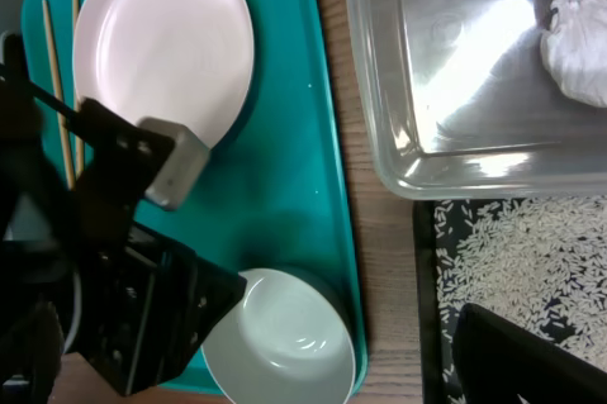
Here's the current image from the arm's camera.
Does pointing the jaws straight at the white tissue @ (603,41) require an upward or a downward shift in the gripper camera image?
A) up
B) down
A

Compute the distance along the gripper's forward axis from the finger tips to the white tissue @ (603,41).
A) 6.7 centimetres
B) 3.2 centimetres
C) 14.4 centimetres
C

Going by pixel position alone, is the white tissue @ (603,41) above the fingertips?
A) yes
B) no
A

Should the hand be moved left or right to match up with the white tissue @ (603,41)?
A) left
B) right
B

